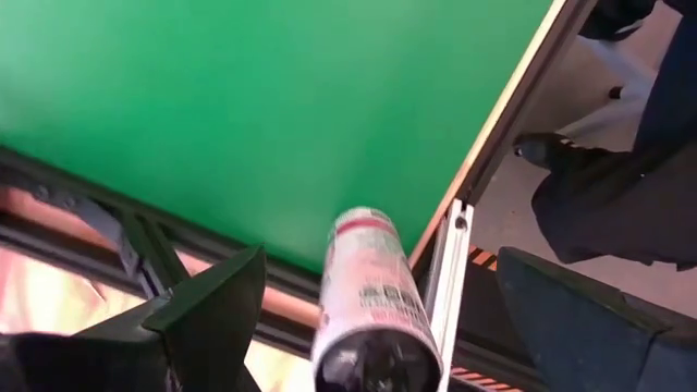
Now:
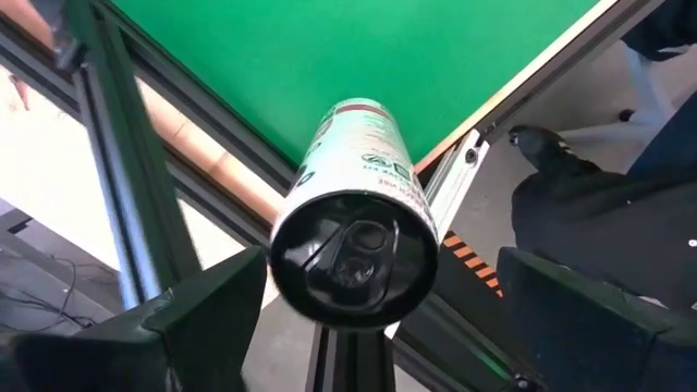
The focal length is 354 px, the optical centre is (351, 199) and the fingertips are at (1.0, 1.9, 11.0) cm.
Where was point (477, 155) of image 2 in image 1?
[465, 219]
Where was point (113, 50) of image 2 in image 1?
[158, 242]
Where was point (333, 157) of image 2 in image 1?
[339, 298]
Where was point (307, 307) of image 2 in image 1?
out of view
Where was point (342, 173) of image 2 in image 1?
[346, 315]
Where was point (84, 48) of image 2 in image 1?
[142, 257]
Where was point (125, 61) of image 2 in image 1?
[167, 246]
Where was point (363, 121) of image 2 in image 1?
[357, 245]
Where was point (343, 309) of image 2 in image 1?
out of view
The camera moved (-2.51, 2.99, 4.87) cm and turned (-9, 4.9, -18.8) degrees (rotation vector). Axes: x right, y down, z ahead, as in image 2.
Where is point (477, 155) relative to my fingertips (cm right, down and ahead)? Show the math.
Match in image 1: (465, 219)
Lens distortion: small
Corrected for the turn = (465, 219) rotated by (9, -4.9, 18.8) degrees = (429, 194)
Disparity in x = 429 - 477 = -48 px
Pixels from centre = 429 - 351 = 78 px
Depth = (focal length * move right - pixels from centre * move ahead) / disparity = (354 * (-2.51) - 78 * 4.87) / (-48) = (-888.54 - 379.86) / (-48) = -1268.4 / (-48) = 26.4 cm
Right of the camera = (x - centre x) * depth / focal length = (477 - 351) * 26.4 / 354 = 9.4 cm
Down from the camera = (y - centre y) * depth / focal length = (155 - 199) * 26.4 / 354 = -3.3 cm
From the fingertips = (right, down, depth) - fingertips = (9.4, -3.3, 26.4) - (1.0, 1.9, 11.0) = (8.4, -5.2, 15.4) cm
Would the fingertips close on that exact spot? no
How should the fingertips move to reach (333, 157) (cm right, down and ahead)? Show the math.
Match in image 1: (339, 298)
Lens distortion: small
Corrected for the turn = (339, 298) rotated by (9, -4.9, 18.8) degrees = (288, 228)
Disparity in y = 228 - 157 = 71 px
Pixels from centre = 228 - 199 = 29 px
Depth = (focal length * move down - pixels from centre * move ahead) / disparity = (354 * 2.99 - 29 * 4.87) / 71 = (1058.46 - 141.23) / 71 = 917.23 / 71 = 12.9 cm
Right of the camera = (x - centre x) * depth / focal length = (333 - 351) * 12.9 / 354 = -0.7 cm
Down from the camera = (y - centre y) * depth / focal length = (157 - 199) * 12.9 / 354 = -1.5 cm
From the fingertips = (right, down, depth) - fingertips = (-0.7, -1.5, 12.9) - (1.0, 1.9, 11.0) = (-1.7, -3.4, 1.9) cm
Would the fingertips close on that exact spot? no
